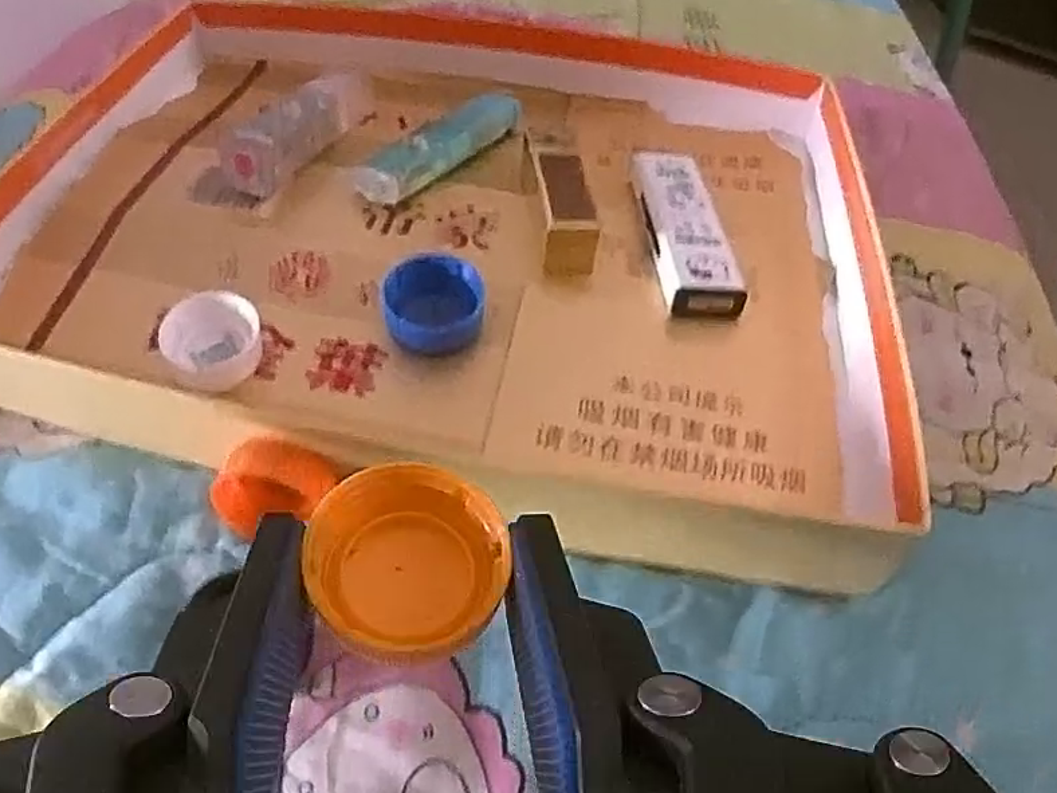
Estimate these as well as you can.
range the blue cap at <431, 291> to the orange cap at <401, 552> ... 143 mm
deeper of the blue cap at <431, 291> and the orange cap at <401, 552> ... the blue cap
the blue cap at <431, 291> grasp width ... 30 mm
